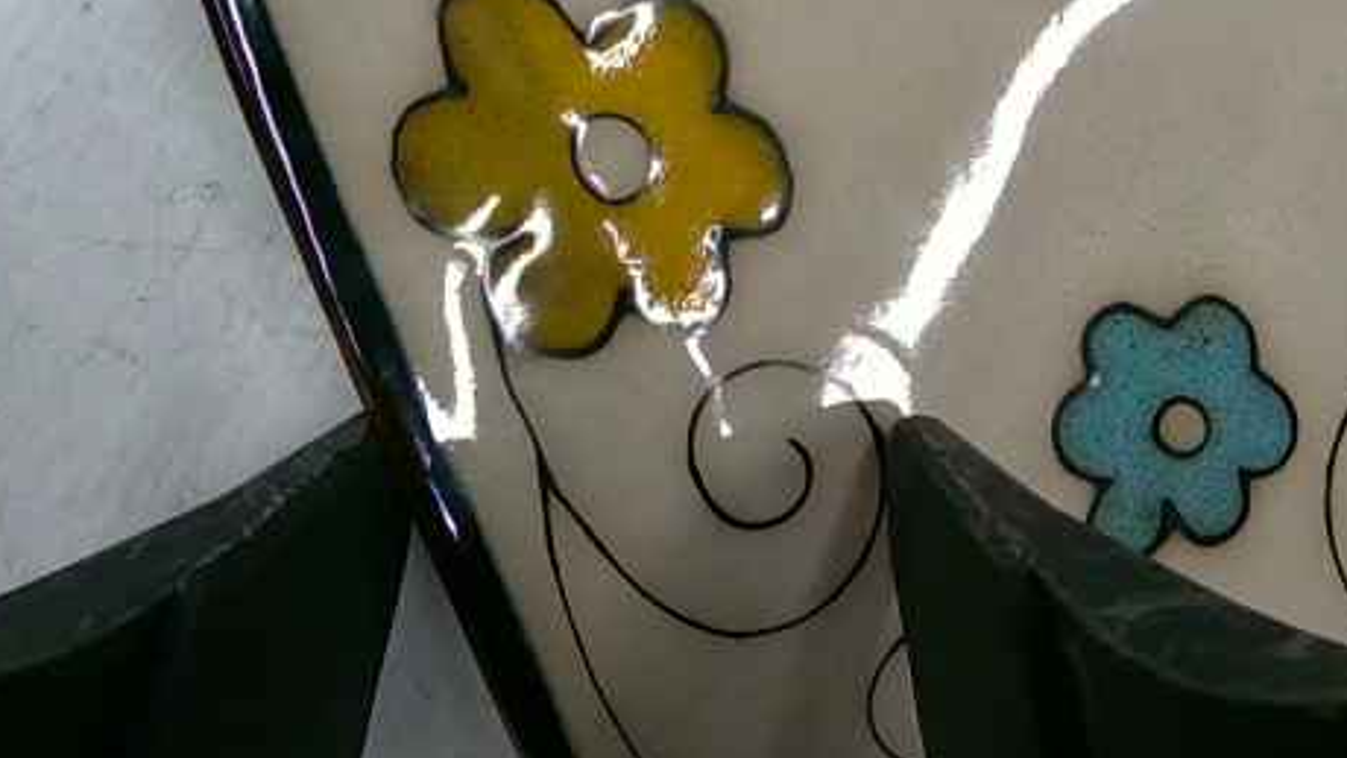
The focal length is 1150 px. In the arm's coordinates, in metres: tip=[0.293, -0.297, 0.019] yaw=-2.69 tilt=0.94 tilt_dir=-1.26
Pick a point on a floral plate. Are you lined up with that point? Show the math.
Floral plate: at (1058, 24)
Going straight down, the gripper lands at: (648, 441)
Offset right in the picture ≈ 0.054 m
Offset up in the picture ≈ 0.056 m
Picture right, in the arm's axes = (cos(yaw), sin(yaw)) = (cos(-2.69), sin(-2.69)) = (-0.900, -0.436)
Picture up, in the arm's axes = (-sin(yaw), cos(yaw)) = (0.436, -0.900)
Move = offset right · picture right + offset up · picture up = 0.054 · (-0.900, -0.436) + 0.056 · (0.436, -0.900) = (-0.024, -0.074) m
New position = tip + move = (0.293, -0.297) + (-0.024, -0.074) = (0.269, -0.371) m
Length of the move = √((-0.024)² + (-0.074)²) = 0.078 m
Lined up (within 0.02 m)? 0.078 ≥ 0.02, so no
